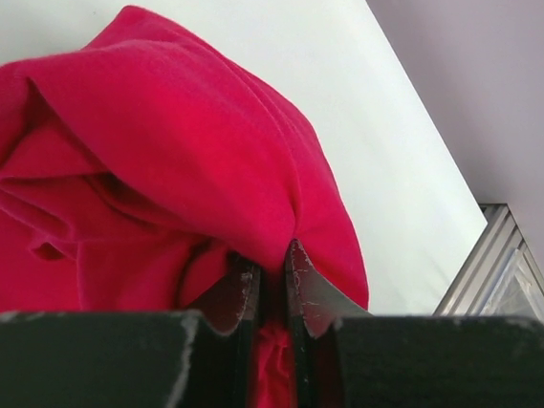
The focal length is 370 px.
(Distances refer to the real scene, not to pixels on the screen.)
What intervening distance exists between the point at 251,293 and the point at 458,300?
1.639ft

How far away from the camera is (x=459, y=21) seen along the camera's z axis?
0.435 metres

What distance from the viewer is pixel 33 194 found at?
11.9cm

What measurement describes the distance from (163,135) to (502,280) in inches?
23.60

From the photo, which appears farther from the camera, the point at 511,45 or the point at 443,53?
the point at 443,53

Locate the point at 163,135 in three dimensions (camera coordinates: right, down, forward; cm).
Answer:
(-3.1, -2.0, 10.7)

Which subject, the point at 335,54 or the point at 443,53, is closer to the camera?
the point at 335,54

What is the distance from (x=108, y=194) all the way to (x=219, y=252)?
0.041m

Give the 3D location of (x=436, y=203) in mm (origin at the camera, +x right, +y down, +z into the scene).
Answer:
(215, -2, 485)

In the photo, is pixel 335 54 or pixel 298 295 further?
pixel 335 54

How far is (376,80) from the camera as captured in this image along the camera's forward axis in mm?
430

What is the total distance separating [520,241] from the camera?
584 mm

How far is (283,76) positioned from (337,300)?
316mm

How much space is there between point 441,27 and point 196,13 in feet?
1.015

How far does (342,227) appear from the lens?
0.535 ft

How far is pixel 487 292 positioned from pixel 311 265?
0.529 metres

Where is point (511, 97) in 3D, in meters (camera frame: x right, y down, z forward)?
(0.299, -0.133, 0.456)

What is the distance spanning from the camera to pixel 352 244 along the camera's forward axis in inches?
6.52

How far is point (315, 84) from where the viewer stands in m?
0.385

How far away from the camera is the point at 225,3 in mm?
336

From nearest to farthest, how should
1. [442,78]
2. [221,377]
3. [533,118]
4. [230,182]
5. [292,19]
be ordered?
[221,377], [230,182], [292,19], [533,118], [442,78]

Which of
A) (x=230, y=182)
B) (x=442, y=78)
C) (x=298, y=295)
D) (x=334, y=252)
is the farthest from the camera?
(x=442, y=78)

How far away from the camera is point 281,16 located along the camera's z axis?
365 mm
